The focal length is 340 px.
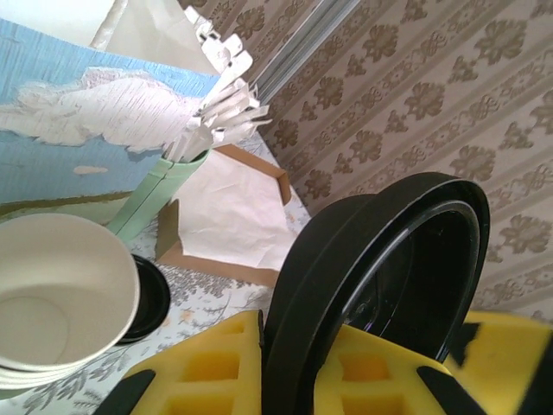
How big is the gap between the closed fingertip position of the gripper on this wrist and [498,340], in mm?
124

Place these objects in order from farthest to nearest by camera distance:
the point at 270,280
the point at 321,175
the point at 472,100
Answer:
the point at 321,175
the point at 472,100
the point at 270,280

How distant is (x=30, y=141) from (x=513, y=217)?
0.642 metres

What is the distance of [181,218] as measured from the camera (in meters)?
0.407

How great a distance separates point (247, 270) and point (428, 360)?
0.392 m

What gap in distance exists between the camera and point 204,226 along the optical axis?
16.72 inches

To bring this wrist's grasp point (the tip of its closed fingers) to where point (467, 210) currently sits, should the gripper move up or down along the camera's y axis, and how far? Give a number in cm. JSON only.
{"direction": "up", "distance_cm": 3.4}

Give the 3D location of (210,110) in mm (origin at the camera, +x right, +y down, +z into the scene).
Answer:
(-64, -91, 314)

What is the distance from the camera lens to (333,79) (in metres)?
0.697

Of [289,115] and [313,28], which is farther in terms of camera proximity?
[289,115]

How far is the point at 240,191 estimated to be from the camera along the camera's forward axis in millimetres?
521

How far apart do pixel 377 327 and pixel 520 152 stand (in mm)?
556

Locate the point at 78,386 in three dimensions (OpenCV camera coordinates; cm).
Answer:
(-17.6, 15.6, 29.1)

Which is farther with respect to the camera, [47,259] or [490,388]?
[47,259]

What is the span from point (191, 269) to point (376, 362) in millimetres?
388

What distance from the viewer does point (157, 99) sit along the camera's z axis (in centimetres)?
17.9

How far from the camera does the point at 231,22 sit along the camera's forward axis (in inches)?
22.74

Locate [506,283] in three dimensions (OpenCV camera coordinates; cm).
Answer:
(38.9, 12.9, 57.1)

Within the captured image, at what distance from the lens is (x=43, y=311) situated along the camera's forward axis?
0.842ft

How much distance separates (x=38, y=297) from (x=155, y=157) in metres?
0.144

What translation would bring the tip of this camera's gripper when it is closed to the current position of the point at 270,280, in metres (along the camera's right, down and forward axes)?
(-0.014, 0.070, 0.393)

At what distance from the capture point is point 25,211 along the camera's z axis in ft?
0.695

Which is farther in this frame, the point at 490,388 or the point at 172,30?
the point at 172,30

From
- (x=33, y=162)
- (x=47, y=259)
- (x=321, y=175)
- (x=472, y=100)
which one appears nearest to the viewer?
(x=33, y=162)

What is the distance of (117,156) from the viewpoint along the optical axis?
20.8cm

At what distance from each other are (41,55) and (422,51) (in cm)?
61.9

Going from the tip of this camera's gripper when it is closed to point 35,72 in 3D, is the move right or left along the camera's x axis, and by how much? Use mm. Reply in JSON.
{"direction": "left", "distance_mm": 98}
